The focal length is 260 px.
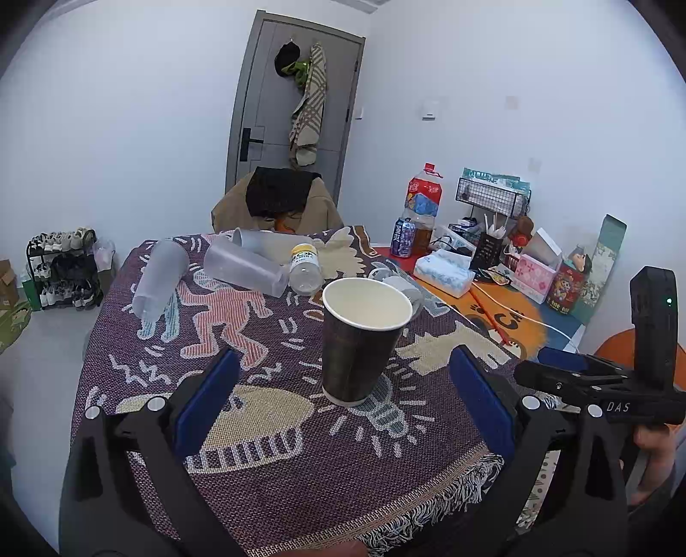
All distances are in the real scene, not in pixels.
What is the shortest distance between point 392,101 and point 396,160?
1.375ft

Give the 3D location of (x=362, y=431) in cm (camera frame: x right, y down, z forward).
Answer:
(2.2, 17.4, 25.7)

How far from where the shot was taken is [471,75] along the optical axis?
2.902ft

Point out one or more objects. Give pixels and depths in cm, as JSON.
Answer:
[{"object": "patterned purple cloth", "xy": [299, 462], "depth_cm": 21.0}, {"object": "dark paper cup", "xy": [359, 338], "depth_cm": 22.1}, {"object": "draped chair", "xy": [279, 201], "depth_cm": 111.0}]

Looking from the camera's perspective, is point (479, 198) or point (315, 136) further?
point (315, 136)

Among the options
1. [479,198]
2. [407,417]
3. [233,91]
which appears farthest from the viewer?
[233,91]

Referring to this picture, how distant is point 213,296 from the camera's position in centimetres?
43.6

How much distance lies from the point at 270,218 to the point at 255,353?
2.994ft

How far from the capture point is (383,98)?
57.51 inches

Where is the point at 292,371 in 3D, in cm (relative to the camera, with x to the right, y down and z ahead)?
(-6.4, 12.3, 31.8)

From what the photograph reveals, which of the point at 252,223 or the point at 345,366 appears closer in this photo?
the point at 345,366

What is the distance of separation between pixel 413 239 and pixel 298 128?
1.292 meters

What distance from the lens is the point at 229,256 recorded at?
18.05 inches

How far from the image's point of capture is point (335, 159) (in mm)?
1929

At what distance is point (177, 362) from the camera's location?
0.936ft

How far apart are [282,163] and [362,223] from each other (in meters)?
0.727

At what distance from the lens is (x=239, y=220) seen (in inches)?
43.87

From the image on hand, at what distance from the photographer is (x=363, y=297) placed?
0.283m
